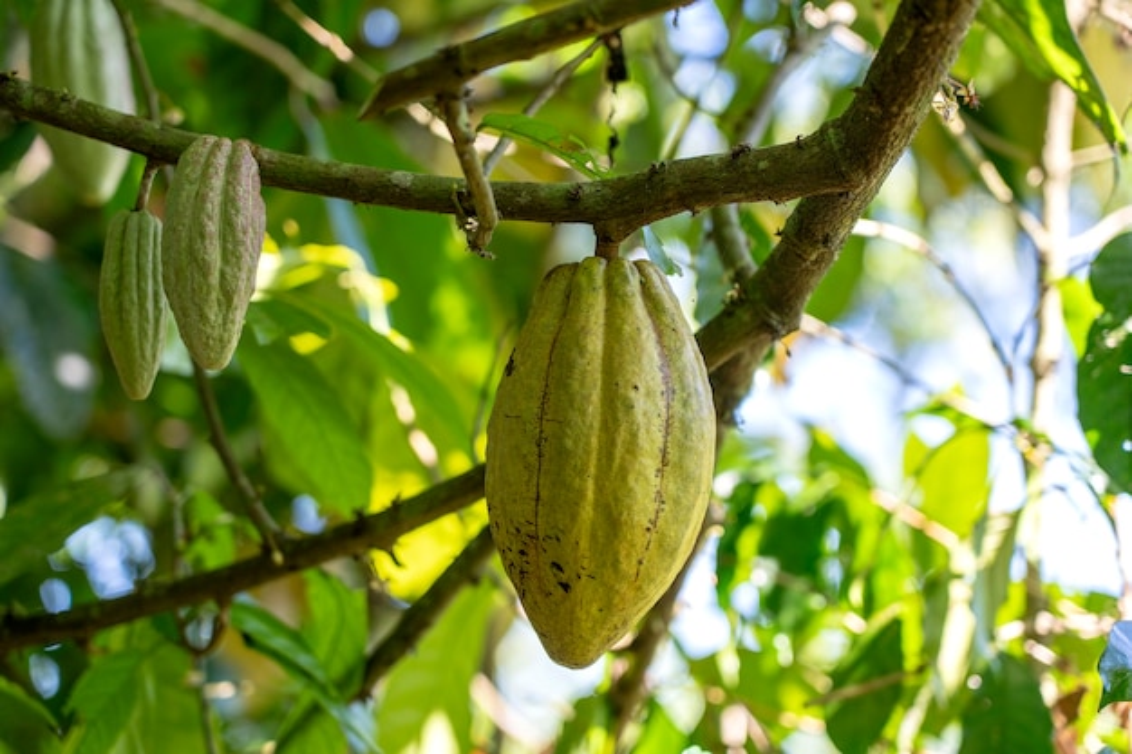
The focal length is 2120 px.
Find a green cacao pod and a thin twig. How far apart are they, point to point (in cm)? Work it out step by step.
Green cacao pod: at (599, 452), depth ≈ 87.3 cm
Thin twig: at (235, 467), depth ≈ 116.8 cm
Difference in the image plane ≈ 19.6 cm
Depth difference = 116.8 − 87.3 = 29.5 cm
Distance = √(difference in the image plane² + depth difference²) = √(19.6² + 29.5²) = 35.4 cm
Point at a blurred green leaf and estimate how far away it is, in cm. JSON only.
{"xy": [402, 375], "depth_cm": 122.8}
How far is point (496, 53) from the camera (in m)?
0.799
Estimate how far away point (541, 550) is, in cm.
87.4
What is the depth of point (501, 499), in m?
0.882
